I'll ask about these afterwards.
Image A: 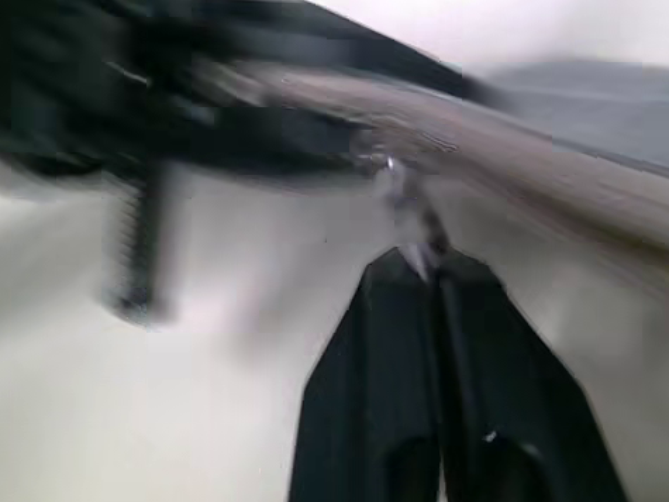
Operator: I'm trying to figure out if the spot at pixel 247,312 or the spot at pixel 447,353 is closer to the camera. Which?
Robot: spot at pixel 447,353
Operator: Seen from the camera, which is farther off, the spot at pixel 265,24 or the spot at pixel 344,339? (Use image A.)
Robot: spot at pixel 265,24
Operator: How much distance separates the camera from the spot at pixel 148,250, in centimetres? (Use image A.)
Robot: 12.6
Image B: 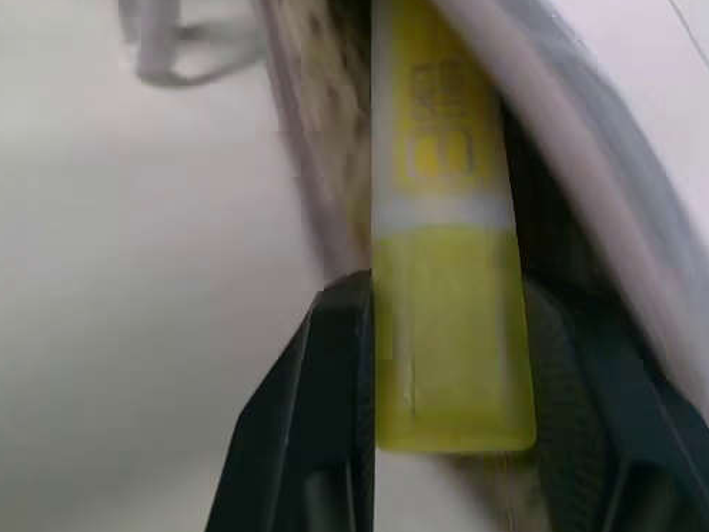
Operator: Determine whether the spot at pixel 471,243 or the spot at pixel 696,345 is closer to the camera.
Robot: spot at pixel 696,345
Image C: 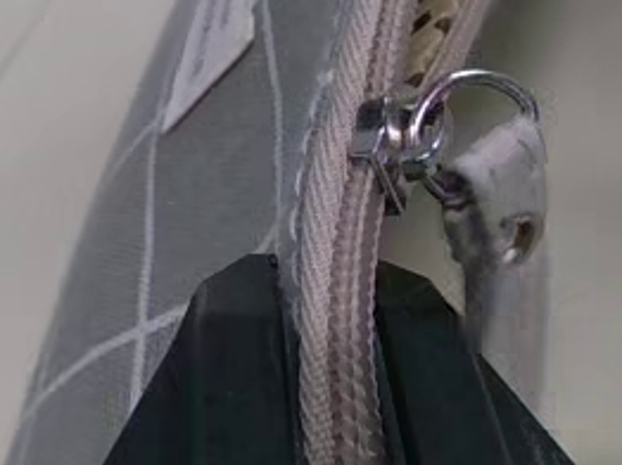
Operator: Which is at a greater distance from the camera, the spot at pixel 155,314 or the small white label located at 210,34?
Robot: small white label located at 210,34
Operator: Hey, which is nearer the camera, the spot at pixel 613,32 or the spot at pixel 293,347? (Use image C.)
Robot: spot at pixel 293,347
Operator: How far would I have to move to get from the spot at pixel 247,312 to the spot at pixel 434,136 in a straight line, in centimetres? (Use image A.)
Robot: 9.0
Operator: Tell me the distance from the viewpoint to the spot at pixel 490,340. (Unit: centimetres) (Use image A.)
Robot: 6.7
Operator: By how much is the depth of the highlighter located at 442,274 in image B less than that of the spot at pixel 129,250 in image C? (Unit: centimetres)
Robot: 6.6
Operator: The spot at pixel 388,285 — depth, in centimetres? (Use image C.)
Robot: 8.0
